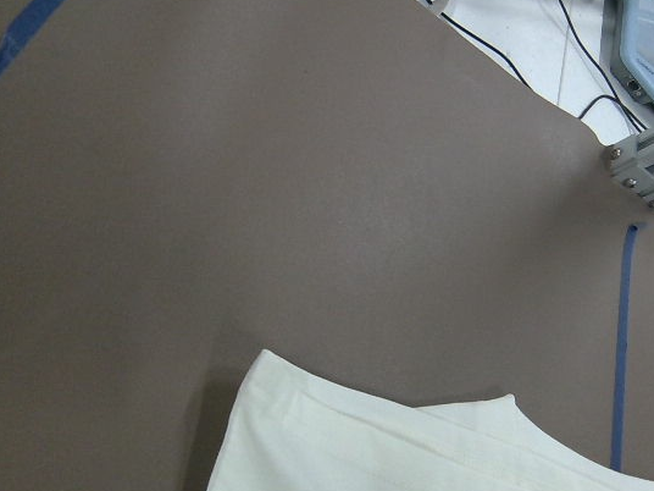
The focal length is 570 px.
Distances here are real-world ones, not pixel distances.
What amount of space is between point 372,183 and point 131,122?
0.13 meters

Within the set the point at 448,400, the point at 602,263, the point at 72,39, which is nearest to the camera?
the point at 72,39

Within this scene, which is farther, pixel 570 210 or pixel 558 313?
pixel 570 210

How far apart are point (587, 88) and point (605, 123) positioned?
0.05 m

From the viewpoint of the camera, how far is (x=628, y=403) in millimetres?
369

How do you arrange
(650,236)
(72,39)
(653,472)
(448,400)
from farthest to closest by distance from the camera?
1. (650,236)
2. (653,472)
3. (448,400)
4. (72,39)

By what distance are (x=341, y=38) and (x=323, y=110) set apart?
0.06 m

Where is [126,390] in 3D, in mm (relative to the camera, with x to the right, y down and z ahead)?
(-80, 57, 227)

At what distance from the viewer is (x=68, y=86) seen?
0.850 ft

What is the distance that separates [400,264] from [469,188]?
0.08 meters

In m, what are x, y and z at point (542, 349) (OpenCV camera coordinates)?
(0.133, 0.065, 0.346)

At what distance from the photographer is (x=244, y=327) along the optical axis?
259 mm

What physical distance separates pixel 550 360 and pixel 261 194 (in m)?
0.21

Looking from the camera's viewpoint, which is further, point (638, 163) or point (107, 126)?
point (638, 163)

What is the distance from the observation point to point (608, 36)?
0.75 metres

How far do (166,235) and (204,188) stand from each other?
3.1 centimetres

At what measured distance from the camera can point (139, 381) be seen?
230 mm

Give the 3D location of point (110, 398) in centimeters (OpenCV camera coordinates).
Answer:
(-8.4, 6.0, 22.3)

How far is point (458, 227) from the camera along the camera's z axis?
1.138 ft

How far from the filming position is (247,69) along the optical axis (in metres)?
0.31

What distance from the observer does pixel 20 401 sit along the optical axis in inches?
8.22

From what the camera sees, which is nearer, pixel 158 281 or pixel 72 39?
pixel 158 281

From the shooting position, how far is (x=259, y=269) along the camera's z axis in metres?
0.27
